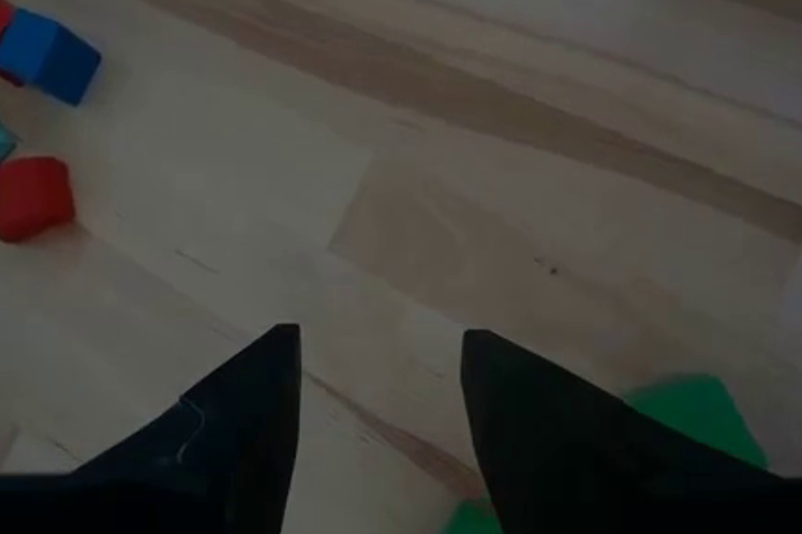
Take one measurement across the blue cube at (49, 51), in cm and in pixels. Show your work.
Real size ~ 2.9 cm
Edges: (33, 84), (62, 27)
Apparent size = sqrt((62 - 33)**2 + (84 - 27)**2) = 64 px
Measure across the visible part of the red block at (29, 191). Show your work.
Real size ~ 3.5 cm
Edges: (23, 159), (37, 232)
Apparent size = sqrt((37 - 23)**2 + (232 - 159)**2) = 74 px
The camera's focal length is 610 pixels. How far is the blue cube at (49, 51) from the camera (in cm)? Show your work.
Depth = focal length * real size / apparent size = 610 * 2.9 / 64 = 27.6 cm
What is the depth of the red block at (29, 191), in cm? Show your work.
Depth = focal length * real size / apparent size = 610 * 3.5 / 74 = 28.9 cm
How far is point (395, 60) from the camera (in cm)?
26.1
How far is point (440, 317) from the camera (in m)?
0.236
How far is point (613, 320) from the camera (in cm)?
21.9
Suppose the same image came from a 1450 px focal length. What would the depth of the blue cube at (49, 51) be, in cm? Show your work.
Depth = focal length * real size / apparent size = 1450 * 2.9 / 64 = 65.7 cm
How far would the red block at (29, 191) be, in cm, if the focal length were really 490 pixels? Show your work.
Depth = focal length * real size / apparent size = 490 * 3.5 / 74 = 23.2 cm
